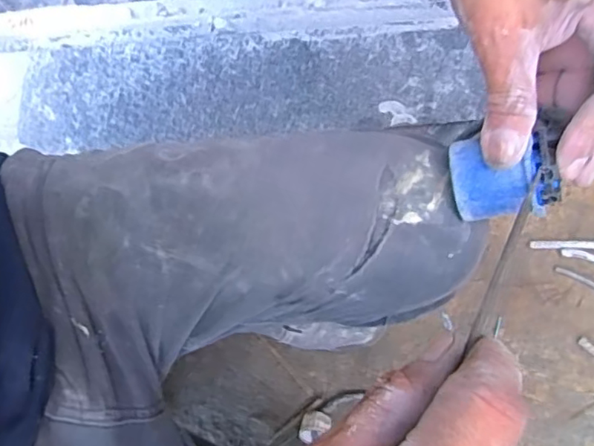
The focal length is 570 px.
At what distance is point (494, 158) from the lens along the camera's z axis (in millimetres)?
272

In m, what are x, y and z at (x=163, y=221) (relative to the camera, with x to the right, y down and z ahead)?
(-0.081, -0.001, 0.344)

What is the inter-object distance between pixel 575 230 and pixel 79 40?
2.458 ft

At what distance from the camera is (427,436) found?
0.16m

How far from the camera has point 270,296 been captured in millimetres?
336

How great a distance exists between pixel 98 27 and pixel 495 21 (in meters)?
0.69

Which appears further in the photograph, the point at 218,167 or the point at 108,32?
the point at 108,32

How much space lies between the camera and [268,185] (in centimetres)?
32.8

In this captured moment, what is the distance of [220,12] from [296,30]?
11.8 centimetres

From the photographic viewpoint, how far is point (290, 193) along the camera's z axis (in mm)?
323

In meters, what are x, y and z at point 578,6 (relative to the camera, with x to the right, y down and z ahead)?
(0.127, -0.098, 0.254)

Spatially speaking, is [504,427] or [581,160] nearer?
[504,427]

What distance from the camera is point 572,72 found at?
0.975 feet

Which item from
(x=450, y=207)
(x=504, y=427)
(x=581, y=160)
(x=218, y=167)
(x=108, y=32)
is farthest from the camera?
(x=108, y=32)

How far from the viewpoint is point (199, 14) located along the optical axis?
32.26 inches

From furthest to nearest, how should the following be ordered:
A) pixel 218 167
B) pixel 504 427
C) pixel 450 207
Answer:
pixel 218 167 → pixel 450 207 → pixel 504 427

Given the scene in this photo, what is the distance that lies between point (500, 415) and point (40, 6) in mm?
851

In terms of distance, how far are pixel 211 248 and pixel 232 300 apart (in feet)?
0.13

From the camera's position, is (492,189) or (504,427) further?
(492,189)

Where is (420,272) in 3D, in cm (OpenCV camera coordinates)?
(6.8, 2.7, 30.9)

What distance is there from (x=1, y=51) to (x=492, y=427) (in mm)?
840

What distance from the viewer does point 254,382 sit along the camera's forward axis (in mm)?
726

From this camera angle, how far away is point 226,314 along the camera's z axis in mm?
362
